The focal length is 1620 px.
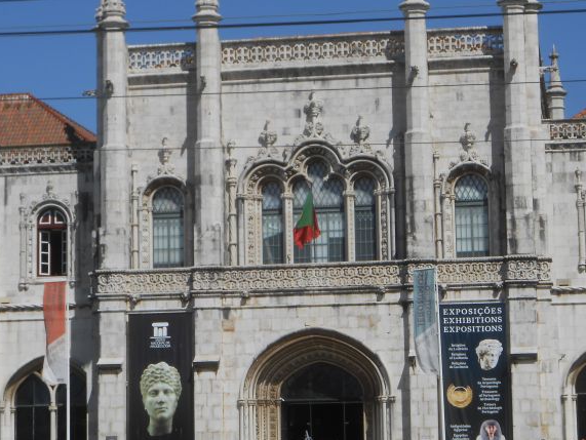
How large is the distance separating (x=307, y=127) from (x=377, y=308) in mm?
6461

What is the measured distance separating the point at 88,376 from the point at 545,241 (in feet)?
51.1

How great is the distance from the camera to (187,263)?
53.1 metres

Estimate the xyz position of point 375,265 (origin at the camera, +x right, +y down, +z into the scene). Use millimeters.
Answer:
(2604, 1432, 51400)

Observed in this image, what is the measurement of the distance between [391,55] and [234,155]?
6097 mm

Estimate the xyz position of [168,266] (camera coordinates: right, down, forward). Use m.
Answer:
(-4.08, 1.52, 53.41)

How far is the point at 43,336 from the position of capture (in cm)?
5426

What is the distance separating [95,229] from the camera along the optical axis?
5315 centimetres

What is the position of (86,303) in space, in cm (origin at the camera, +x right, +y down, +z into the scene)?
(-685, 276, 5400)

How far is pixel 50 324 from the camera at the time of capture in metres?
53.2

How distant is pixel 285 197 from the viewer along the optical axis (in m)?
53.0

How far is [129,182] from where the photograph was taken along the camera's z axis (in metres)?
53.4

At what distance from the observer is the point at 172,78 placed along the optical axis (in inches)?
2122

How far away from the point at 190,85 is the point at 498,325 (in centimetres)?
1297

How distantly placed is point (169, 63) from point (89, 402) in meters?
11.5

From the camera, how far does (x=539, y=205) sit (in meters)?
51.1

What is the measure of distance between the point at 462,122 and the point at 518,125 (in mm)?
1992

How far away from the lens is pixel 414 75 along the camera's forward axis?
5185cm
